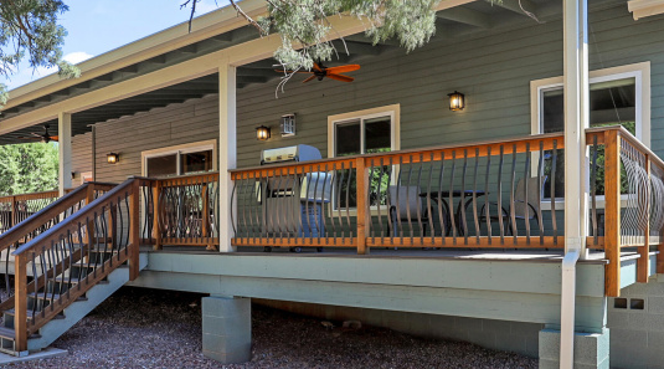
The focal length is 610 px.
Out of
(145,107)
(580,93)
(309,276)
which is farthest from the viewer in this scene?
(145,107)

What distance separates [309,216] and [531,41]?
3.15m

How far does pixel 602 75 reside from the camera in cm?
624

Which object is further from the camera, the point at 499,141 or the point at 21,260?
the point at 21,260

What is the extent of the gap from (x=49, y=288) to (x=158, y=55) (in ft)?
9.34

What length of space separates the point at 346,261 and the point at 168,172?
6.65 m

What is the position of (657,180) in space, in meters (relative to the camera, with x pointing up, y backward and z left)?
(0.03, -5.35, -2.87)

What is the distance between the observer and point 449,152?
15.0 ft

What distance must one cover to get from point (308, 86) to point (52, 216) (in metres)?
3.65

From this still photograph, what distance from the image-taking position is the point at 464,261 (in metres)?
4.24

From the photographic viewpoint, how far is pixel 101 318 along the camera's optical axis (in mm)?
6931

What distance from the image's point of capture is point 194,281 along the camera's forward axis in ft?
20.4

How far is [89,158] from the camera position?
12.8 meters

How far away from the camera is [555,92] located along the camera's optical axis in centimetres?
645

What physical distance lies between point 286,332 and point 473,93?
11.3 ft

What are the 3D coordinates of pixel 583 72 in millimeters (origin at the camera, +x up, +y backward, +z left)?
(780, -4244, -1761)

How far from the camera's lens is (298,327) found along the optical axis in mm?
7105

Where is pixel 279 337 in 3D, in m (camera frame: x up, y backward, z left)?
(-1.67, -6.62, 0.57)

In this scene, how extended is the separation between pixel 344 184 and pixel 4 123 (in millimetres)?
6567

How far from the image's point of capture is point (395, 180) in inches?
283

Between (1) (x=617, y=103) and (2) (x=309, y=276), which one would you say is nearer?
(2) (x=309, y=276)

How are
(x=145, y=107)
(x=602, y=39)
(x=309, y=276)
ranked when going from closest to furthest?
(x=309, y=276) → (x=602, y=39) → (x=145, y=107)
